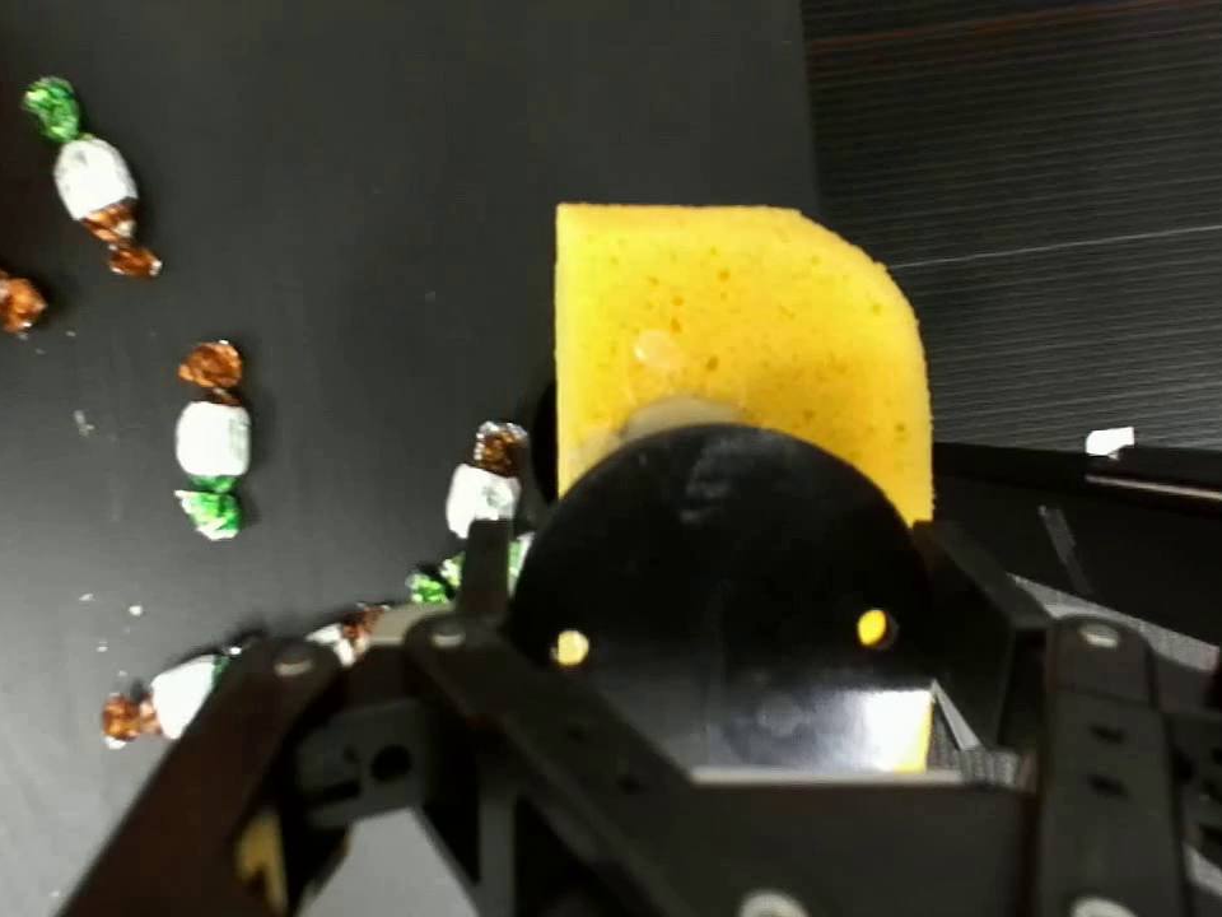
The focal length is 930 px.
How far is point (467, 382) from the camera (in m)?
0.296
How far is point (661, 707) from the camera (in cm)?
14.3
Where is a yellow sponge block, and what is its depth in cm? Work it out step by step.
Pixel: (733, 320)
Edges: (556, 360), (924, 366)
Span in the image = √((924 − 556)² + (366 − 360)²) = 368 px
Real span ≈ 6.7 cm
Distance = focal length × real span / span in the image = 930 × 6.7 / 368 = 16.9 cm
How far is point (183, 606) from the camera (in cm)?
30.0
